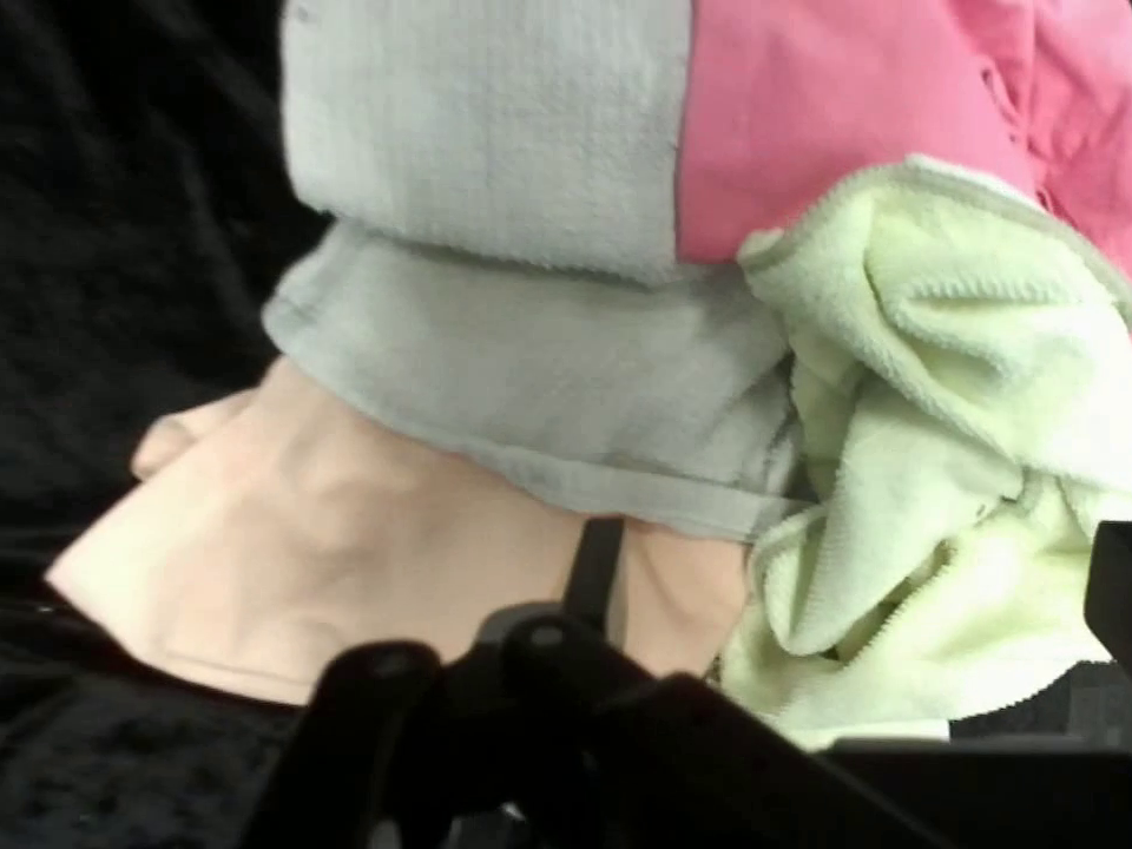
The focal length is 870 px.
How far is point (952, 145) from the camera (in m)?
0.262
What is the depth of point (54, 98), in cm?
26.7
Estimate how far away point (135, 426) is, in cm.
28.5
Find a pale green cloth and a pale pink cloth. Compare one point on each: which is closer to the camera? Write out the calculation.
Pale green cloth: at (995, 438), depth ≈ 22.9 cm
Pale pink cloth: at (309, 538), depth ≈ 26.8 cm
Depths: 22.9 < 26.8
Closer to the camera: pale green cloth
